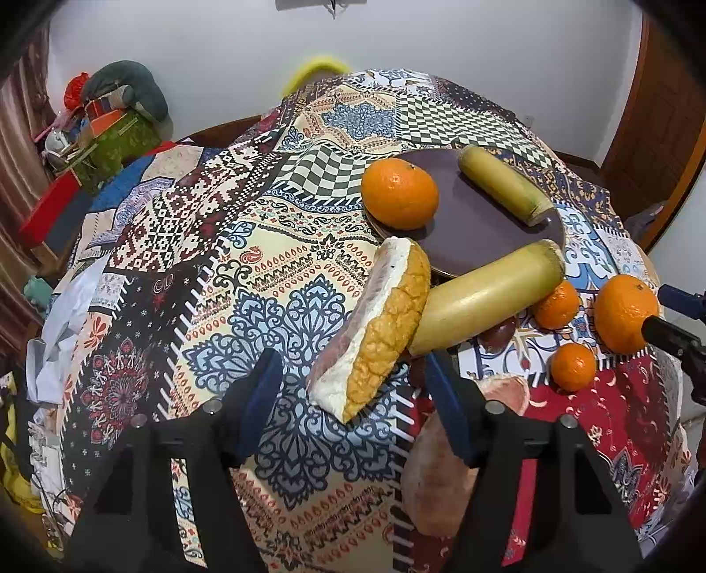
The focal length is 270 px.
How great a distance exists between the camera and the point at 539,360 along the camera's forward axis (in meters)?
0.145

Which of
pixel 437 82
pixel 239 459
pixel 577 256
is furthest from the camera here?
pixel 437 82

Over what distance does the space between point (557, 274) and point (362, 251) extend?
137 mm

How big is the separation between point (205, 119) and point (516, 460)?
1.691 m

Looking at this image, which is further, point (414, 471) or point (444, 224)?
point (444, 224)

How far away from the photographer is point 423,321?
140mm

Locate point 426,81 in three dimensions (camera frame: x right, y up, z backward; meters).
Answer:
(0.162, 0.454, -0.466)

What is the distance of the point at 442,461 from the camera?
9.7 cm

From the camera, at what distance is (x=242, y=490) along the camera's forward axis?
0.098 meters

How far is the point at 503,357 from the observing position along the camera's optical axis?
0.496ft

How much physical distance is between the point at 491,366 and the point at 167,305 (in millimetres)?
245

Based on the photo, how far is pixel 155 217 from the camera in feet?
0.779

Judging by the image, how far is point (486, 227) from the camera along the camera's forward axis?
22.0cm

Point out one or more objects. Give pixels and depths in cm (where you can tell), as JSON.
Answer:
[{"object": "dark round plate", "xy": [477, 228], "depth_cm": 21.9}, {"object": "patterned patchwork cloth", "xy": [265, 265], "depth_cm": 18.9}, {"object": "large orange", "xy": [624, 314]}, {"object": "pomelo wedge", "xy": [375, 325], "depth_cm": 11.6}, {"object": "wooden door", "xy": [653, 110]}]

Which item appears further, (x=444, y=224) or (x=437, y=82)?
(x=437, y=82)

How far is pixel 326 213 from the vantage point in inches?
9.24

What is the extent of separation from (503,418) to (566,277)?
0.186 meters

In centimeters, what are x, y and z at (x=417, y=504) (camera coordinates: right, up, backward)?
(2.8, -9.6, -8.7)
